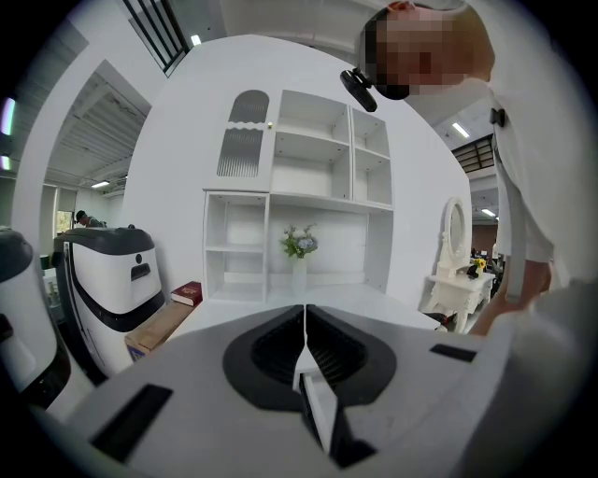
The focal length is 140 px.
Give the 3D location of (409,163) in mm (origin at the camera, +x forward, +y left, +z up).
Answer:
(997, -959, 662)

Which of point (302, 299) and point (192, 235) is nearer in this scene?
point (302, 299)

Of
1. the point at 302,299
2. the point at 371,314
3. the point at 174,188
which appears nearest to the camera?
the point at 371,314

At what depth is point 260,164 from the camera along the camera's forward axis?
566 millimetres

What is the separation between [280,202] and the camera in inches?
30.53

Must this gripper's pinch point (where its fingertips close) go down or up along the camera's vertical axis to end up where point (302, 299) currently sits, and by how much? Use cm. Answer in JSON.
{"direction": "down", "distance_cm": 26.9}

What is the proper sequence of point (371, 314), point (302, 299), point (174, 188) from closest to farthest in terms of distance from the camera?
point (371, 314) < point (302, 299) < point (174, 188)

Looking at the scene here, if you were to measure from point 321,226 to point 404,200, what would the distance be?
29.17 inches

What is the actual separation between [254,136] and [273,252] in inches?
25.52

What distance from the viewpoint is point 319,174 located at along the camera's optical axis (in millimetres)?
882

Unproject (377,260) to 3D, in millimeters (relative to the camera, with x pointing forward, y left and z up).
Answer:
(868, -495, -150)

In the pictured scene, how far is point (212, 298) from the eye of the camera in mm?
572

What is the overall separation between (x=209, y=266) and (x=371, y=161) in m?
1.097

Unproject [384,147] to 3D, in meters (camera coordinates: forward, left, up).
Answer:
(0.753, -0.536, 0.595)

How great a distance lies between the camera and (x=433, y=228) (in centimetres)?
108.2

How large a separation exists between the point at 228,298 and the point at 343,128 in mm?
1143

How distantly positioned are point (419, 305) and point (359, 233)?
1.096 meters

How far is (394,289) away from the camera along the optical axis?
102.2 cm

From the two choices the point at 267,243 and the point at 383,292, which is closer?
the point at 267,243

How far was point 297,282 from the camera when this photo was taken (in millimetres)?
712

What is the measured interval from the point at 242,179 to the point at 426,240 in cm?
153.0

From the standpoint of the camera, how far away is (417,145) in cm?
102.6

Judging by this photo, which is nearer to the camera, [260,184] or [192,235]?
[260,184]

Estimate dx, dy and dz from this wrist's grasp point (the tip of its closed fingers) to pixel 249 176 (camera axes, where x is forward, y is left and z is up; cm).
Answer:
(45.0, 23.9, 31.6)

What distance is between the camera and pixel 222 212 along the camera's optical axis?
72.7cm

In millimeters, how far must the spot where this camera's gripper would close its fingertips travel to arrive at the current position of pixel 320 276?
830

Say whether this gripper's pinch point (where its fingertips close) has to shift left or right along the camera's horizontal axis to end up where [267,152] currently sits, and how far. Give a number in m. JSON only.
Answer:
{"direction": "left", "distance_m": 0.165}
